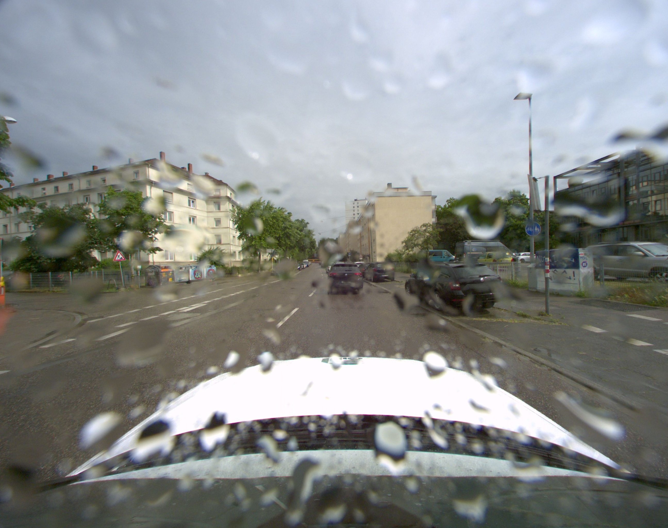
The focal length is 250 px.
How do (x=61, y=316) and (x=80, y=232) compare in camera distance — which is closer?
(x=61, y=316)

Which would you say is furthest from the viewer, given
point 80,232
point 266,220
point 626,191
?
point 626,191

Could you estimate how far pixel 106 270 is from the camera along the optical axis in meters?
28.2

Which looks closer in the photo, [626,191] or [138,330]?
[138,330]

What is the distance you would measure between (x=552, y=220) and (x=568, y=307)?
54.1 m

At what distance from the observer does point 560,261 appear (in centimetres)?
897

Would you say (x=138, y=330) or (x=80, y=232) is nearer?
(x=138, y=330)

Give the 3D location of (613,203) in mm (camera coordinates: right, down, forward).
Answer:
(44462, -9414, 40466)

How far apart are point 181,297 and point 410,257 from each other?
2472 centimetres

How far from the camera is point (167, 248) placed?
126ft

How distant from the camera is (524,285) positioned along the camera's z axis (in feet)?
36.2

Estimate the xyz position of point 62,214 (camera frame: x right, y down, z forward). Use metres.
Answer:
(-23.99, -4.14, 21.70)

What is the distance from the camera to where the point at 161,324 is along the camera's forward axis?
6555mm

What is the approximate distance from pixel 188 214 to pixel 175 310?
4018cm

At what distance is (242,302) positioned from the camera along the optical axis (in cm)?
967

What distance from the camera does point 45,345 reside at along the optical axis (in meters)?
5.22

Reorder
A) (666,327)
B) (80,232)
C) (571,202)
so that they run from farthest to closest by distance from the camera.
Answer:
(571,202) → (80,232) → (666,327)

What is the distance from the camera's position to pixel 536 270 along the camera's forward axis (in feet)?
32.9

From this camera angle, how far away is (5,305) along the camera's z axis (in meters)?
9.79

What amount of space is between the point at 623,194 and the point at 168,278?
62468 mm

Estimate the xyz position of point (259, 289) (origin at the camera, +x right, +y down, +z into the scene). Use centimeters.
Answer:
(-441, 150, 1388)

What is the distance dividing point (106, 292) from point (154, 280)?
9.76 ft

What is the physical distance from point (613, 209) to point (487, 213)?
2079 cm
